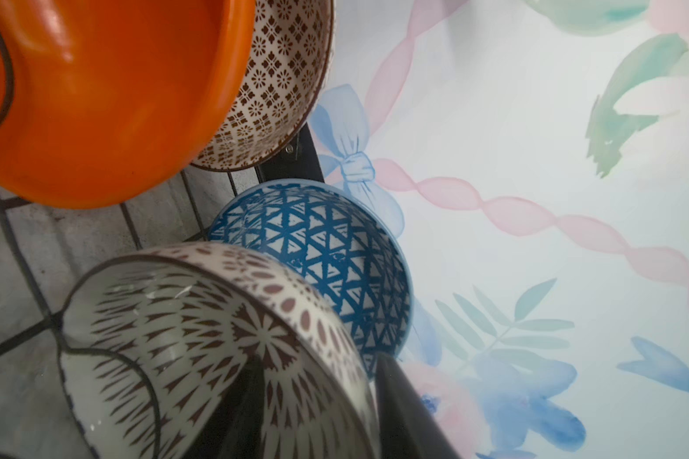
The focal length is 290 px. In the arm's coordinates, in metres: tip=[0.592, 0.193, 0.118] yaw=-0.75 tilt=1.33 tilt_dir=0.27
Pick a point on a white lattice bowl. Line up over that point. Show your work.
White lattice bowl: at (195, 340)
Where the gripper would land: (147, 375)
Offset right in the image ≈ 0.012 m
Offset up in the image ≈ 0.012 m
Image right, in the arm's axes = (cos(yaw), sin(yaw)) = (cos(-0.75), sin(-0.75)) = (0.732, -0.682)
Image up, in the arm's axes = (-sin(yaw), cos(yaw)) = (0.682, 0.732)
Move = offset right × image right + offset up × image up = 0.012 × (0.732, -0.682) + 0.012 × (0.682, 0.732) = (0.017, 0.001) m
Goal = tip + move = (0.592, 0.193) + (0.017, 0.001) = (0.609, 0.194) m
Length of the move = √(0.017² + 0.001²) = 0.017 m
Lined up already (within 0.02 m)? 0.017 < 0.02, so yes
